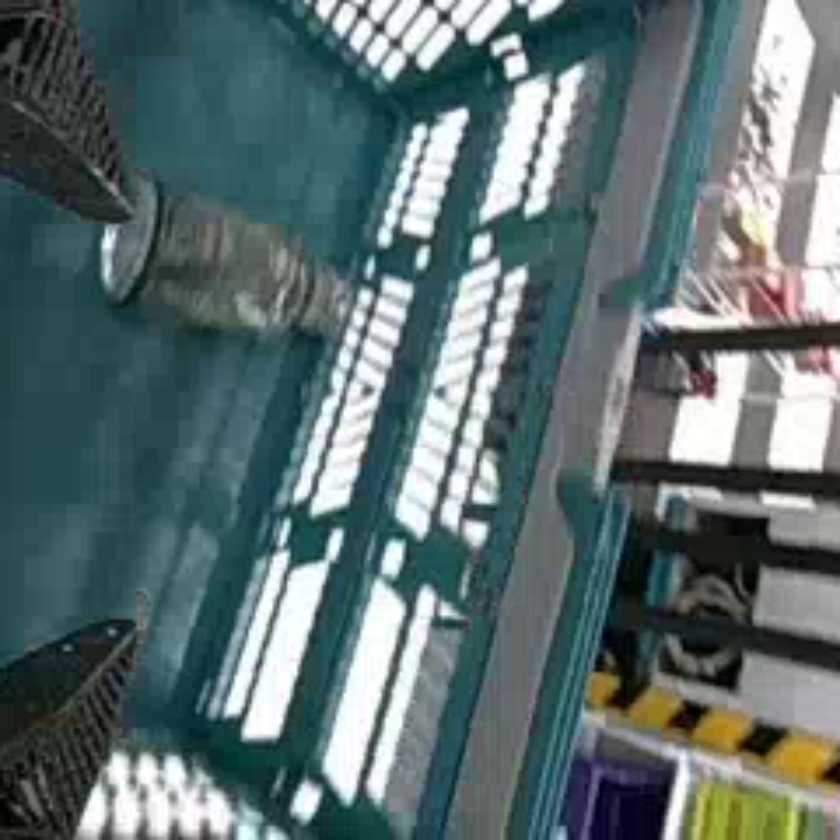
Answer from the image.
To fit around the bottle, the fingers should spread 7cm.
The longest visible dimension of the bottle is 15cm.
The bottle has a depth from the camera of 40cm.
